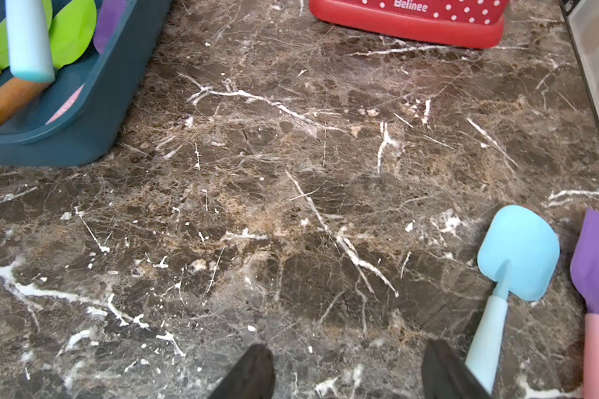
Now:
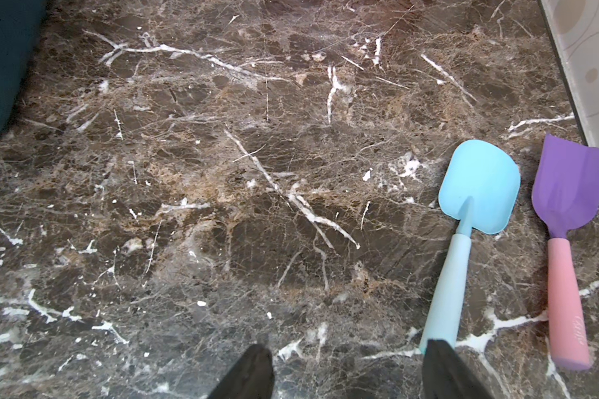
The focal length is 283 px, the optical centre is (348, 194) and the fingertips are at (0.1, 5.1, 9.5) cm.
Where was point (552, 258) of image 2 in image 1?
[589, 333]
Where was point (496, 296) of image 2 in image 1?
[530, 364]
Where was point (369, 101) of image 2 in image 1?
[415, 157]
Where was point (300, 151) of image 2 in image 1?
[350, 197]
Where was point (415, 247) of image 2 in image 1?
[452, 302]
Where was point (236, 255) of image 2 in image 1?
[285, 287]
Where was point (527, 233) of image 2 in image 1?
[564, 304]
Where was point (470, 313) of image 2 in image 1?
[502, 377]
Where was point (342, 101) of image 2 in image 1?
[391, 155]
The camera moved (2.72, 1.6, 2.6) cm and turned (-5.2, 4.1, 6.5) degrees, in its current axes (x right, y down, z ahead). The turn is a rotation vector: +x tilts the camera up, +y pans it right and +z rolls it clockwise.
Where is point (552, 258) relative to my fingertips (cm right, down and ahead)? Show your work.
Match in image 1: (589, 333)
Lens distortion: small, but non-square pixels can throw off triangulation
Depth ≈ 26.4 cm
Right of the camera ≈ 19.1 cm
Down from the camera ≈ 5.6 cm
From the fingertips = (right, down, depth) - fingertips = (19.1, 5.6, 26.4) - (0.1, 5.1, 9.5) = (19.0, 0.5, 16.9) cm
Between the fingers? no
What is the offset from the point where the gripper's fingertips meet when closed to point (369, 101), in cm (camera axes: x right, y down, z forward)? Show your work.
Match in image 1: (415, 157)
Lens distortion: small, but non-square pixels can throw off triangulation
Depth ≈ 31.5 cm
Right of the camera ≈ 2.3 cm
Down from the camera ≈ -9.6 cm
From the fingertips = (right, down, depth) - fingertips = (2.3, -9.6, 31.5) - (0.1, 5.1, 9.5) = (2.2, -14.7, 22.0) cm
Between the fingers? no
